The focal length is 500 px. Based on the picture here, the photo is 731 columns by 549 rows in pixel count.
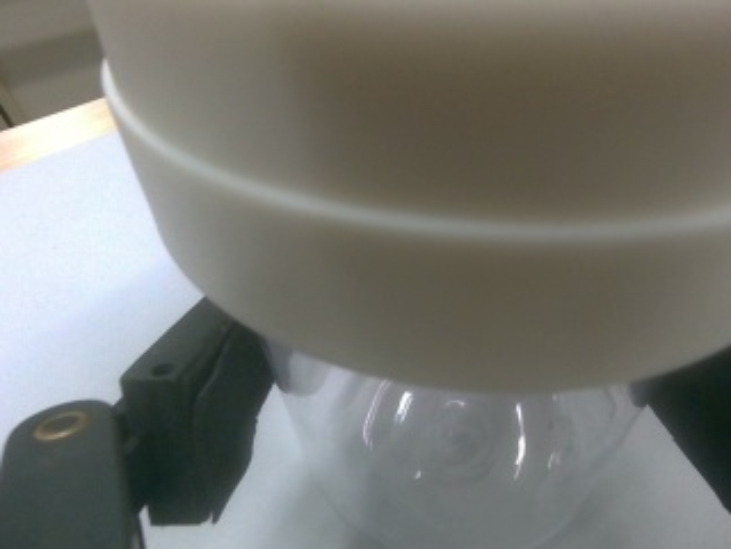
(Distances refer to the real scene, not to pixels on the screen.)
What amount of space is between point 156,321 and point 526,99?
0.160 metres

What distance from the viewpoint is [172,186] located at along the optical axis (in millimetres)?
49

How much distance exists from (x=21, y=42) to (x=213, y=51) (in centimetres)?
143.1

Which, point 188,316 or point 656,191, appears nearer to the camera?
point 656,191

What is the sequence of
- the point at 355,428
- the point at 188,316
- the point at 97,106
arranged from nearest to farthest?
the point at 188,316 → the point at 355,428 → the point at 97,106

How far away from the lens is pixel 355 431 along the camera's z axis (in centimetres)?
11.6

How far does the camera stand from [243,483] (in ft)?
0.418

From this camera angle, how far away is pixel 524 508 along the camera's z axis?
94mm

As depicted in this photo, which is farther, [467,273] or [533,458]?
[533,458]

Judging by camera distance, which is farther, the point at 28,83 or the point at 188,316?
the point at 28,83

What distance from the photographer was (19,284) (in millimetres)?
188

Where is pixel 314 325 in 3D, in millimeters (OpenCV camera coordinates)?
(-5, 5, 51)

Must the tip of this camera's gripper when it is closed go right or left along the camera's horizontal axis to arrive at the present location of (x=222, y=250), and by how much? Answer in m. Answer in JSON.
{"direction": "left", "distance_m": 0.033}

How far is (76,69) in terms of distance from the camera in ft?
4.099

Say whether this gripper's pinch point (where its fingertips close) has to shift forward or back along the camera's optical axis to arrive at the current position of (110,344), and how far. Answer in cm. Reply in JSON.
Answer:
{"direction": "forward", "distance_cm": 5.2}

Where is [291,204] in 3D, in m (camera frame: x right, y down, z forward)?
(-0.006, -0.006, 0.043)

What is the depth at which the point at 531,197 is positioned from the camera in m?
0.038

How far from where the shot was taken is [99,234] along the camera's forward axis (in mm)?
206

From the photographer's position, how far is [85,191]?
0.752ft

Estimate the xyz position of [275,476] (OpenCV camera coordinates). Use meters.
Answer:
(-0.023, 0.051, 0.128)

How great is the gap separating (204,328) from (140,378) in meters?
0.013

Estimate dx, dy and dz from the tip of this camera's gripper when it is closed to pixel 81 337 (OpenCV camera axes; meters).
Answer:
(-0.111, 0.013, 0.055)

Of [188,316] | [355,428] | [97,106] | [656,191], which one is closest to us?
[656,191]

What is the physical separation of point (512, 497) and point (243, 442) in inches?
2.08

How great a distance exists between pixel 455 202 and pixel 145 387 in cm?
5.0

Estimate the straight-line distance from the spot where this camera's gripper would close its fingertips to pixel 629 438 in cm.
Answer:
5.7
